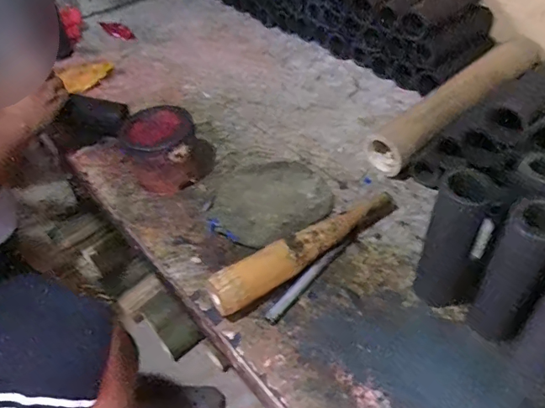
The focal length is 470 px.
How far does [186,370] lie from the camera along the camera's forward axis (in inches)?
43.11

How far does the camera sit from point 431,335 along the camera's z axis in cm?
54.8

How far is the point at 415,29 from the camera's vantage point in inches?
34.33

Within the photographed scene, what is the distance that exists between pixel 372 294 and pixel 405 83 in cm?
47.1

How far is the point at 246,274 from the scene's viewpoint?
558 mm

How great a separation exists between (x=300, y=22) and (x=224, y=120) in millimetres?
329

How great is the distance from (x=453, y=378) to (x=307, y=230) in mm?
234

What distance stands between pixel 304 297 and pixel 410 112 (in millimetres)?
349

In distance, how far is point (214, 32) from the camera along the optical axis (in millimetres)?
1159

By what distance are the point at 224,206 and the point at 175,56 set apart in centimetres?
59.0

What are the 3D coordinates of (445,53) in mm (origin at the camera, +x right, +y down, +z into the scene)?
(320, -279, 877)

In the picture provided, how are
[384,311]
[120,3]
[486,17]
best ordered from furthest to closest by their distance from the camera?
[120,3]
[486,17]
[384,311]

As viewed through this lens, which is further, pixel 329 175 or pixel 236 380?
pixel 236 380

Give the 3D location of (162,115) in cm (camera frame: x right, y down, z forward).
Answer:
(-17.4, -14.1, 75.2)

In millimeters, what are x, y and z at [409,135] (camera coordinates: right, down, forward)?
(202, -101, 700)

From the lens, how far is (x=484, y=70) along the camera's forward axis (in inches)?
30.04

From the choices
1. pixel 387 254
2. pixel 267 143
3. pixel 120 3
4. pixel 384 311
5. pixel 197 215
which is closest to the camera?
pixel 384 311

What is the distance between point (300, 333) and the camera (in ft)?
1.818

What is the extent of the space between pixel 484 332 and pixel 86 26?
3.215 ft

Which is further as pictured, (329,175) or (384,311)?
(329,175)

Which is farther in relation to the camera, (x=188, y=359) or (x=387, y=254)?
(x=188, y=359)

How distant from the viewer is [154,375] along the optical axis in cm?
101.9

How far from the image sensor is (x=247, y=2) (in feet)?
3.829
